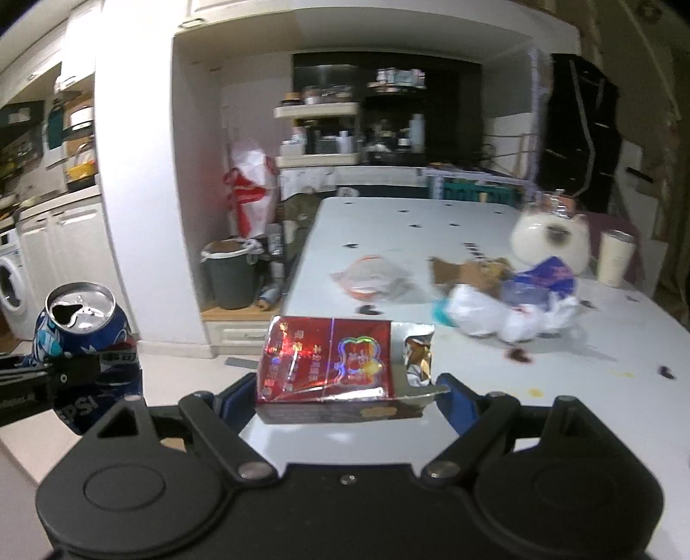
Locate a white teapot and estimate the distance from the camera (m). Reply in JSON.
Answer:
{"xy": [552, 246], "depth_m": 0.507}

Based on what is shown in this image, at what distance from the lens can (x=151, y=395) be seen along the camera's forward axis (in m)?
1.189

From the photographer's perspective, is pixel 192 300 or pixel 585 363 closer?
pixel 585 363

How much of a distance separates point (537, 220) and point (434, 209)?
1.444ft

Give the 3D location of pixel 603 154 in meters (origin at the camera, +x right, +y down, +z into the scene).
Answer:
(1.041, -0.604, 0.926)

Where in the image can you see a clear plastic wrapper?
(371,280)

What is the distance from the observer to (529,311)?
12.73 inches

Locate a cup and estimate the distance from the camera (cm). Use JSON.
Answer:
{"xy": [617, 259], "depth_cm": 44.8}

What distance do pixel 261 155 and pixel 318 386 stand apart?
130.5 centimetres

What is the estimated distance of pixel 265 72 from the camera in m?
1.250

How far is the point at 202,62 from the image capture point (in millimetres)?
1045

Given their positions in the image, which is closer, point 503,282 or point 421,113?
point 503,282

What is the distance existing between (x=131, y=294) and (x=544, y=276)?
1.611m

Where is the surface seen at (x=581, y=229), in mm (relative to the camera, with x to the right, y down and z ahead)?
(436, -133, 489)

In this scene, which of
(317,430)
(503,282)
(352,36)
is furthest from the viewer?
(352,36)

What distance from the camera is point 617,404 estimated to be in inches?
9.27

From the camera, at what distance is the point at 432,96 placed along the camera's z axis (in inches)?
50.95

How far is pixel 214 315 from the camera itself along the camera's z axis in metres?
1.352

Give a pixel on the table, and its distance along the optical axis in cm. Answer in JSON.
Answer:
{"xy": [388, 224], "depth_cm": 77.5}

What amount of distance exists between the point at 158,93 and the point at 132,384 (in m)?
1.246

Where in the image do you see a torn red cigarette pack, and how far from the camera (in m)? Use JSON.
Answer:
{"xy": [328, 358], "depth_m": 0.135}

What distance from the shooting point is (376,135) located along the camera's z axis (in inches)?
45.78
